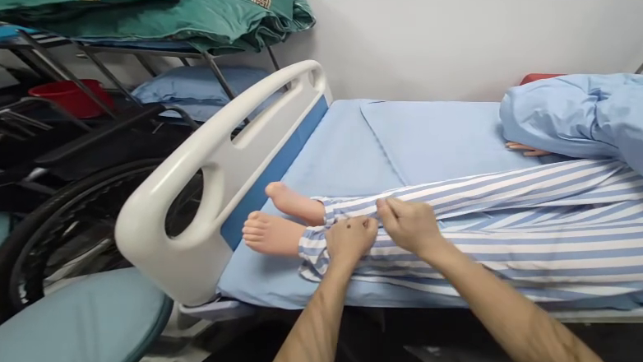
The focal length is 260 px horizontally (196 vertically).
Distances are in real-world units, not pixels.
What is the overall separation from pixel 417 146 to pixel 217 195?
0.54 m

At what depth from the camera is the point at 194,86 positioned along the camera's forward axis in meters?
1.40

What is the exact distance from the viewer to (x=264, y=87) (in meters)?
0.64

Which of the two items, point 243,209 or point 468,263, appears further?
point 243,209

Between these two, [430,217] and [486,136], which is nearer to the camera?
[430,217]

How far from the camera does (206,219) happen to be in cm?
56.8

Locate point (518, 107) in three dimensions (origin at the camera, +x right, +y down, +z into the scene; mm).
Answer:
(553, -267, 576)

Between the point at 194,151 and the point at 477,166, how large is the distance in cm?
66.7

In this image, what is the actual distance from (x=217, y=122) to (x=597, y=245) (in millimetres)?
742

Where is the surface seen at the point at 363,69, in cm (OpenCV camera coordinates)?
(20.6, -79.6, 129.7)

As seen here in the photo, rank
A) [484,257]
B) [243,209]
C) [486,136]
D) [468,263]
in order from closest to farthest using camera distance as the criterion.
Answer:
[468,263] < [484,257] < [243,209] < [486,136]

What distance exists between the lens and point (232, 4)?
89.9 cm

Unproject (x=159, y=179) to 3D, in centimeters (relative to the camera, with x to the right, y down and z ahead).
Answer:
(-21.8, -1.2, 47.3)

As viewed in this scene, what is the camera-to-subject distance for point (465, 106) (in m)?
0.92

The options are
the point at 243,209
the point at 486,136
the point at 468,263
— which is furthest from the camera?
the point at 486,136

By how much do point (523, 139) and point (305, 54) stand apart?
1217mm

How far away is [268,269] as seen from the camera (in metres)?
0.59

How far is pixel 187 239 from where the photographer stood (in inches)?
20.97

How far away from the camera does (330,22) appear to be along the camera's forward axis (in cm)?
114.2

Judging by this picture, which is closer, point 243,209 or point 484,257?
point 484,257

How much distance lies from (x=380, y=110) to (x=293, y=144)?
41.2cm

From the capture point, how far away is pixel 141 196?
464 mm

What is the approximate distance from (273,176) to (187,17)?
2.361 feet
